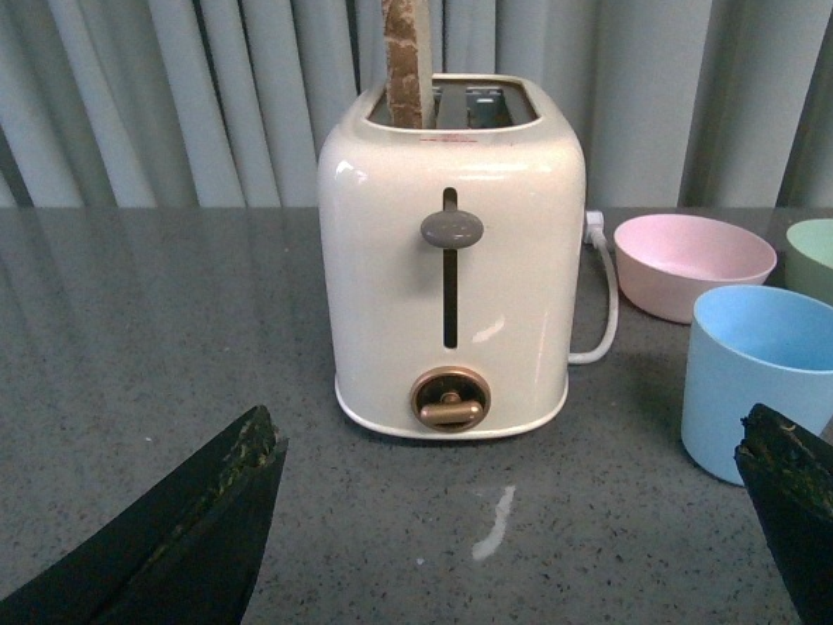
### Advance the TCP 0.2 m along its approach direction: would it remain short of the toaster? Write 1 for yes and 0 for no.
0

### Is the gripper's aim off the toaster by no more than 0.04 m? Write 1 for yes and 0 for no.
1

